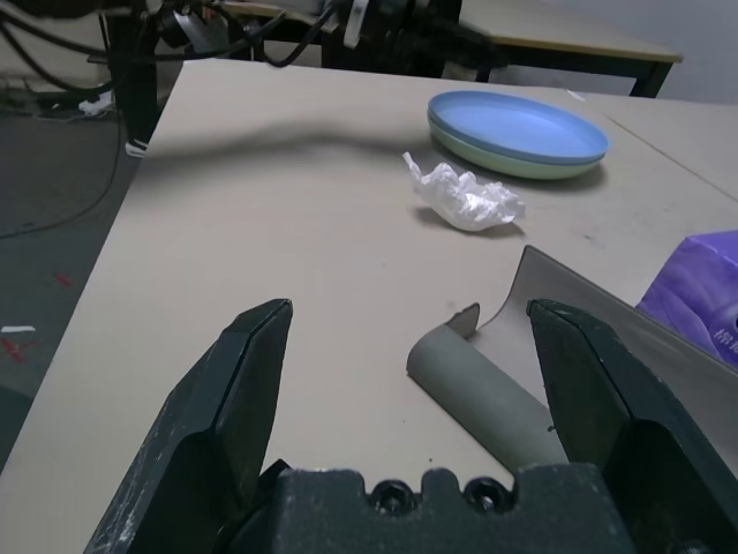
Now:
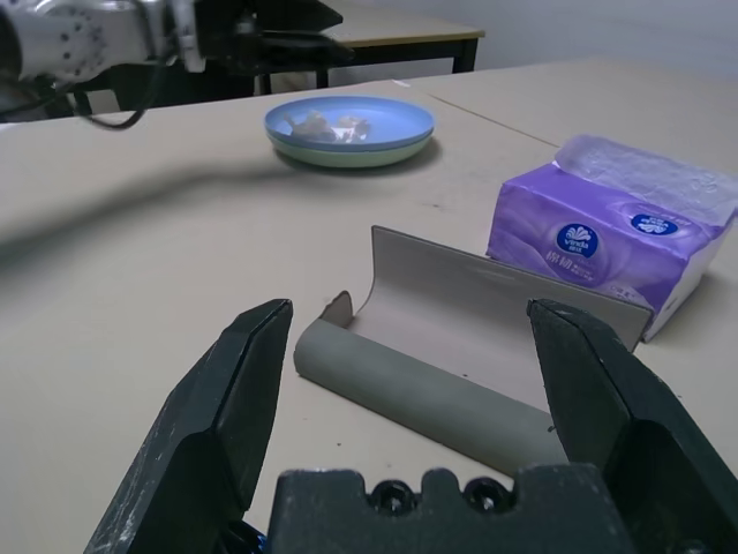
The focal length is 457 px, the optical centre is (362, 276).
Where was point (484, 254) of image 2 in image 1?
[635, 306]
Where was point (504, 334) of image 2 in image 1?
hidden
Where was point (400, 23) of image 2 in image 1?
[588, 31]
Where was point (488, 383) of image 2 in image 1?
hidden
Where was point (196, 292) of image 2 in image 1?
[326, 258]
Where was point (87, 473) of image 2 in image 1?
hidden
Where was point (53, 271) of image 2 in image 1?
[206, 201]
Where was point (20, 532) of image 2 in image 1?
[132, 432]
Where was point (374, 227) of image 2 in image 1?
[527, 247]
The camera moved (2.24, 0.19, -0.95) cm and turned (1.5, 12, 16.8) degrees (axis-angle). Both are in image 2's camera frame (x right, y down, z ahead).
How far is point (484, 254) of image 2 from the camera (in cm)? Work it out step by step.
Same point in image 1: (635, 306)
Lens distortion: small
Corrected for the turn = (635, 306) rotated by (-1.5, -12, -16.8) degrees = (518, 255)
Disparity in x = 518 − 484 = 34 px
Pixels from centre = 518 − 362 = 156 px
Depth = (focal length × move right − pixels from centre × move ahead) ÷ disparity = (457 × 2.24 − 156 × (-0.95)) ÷ 34 = (1023.68 − (-148.2)) ÷ 34 = 1171.88 ÷ 34 = 34.5 cm
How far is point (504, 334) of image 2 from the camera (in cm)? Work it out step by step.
Same point in image 1: hidden, so can't triangulate
Depth ≈ 26.5 cm
